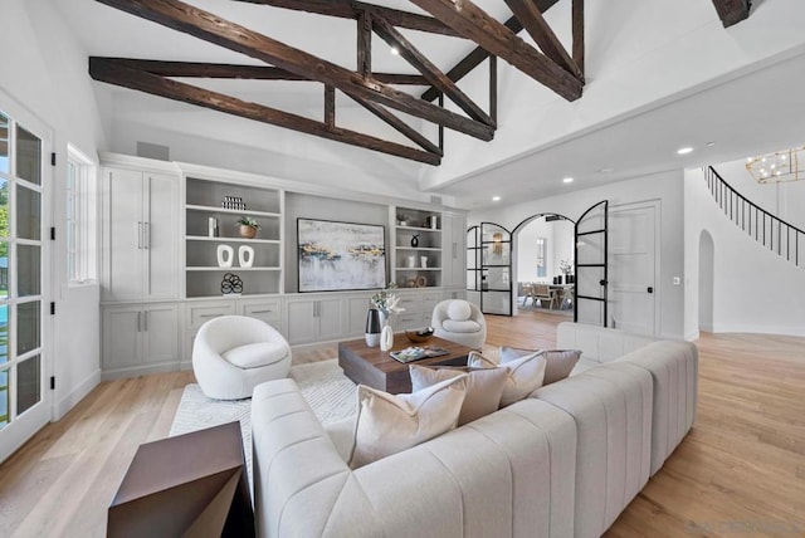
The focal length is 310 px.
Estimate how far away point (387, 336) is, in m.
3.036
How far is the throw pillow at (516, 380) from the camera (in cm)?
146.1
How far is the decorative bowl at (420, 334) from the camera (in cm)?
341.4
